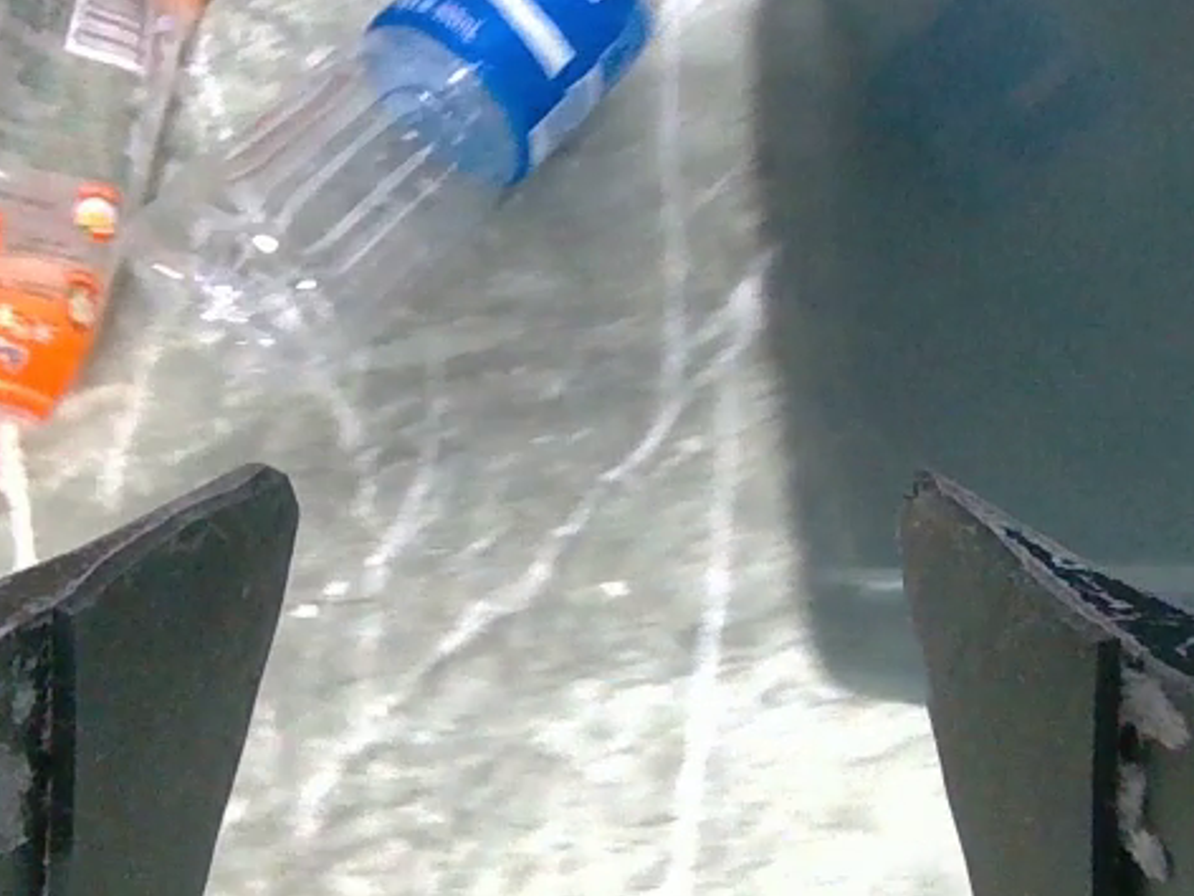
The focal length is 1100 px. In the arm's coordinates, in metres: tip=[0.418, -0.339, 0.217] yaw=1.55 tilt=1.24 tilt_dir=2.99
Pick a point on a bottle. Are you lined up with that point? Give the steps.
Bottle: pixel (294, 229)
Spot straight below the gripper: (379, 613)
Gap right in the picture ≈ -0.036 m
Gap up in the picture ≈ 0.115 m
Picture right, in the arm's axes = (cos(yaw), sin(yaw)) = (cos(1.55), sin(1.55)) = (0.021, 1.000)
Picture up, in the arm's axes = (-sin(yaw), cos(yaw)) = (-1.000, 0.021)
Move = gap right · picture right + gap up · picture up = -0.036 · (0.021, 1.000) + 0.115 · (-1.000, 0.021) = (-0.116, -0.034) m
New position = tip + move = (0.418, -0.339) + (-0.116, -0.034) = (0.302, -0.373) m
Length of the move = √((-0.116)² + (-0.034)²) = 0.121 m
Lined up (within 0.02 m)? 0.121 ≥ 0.02, so no
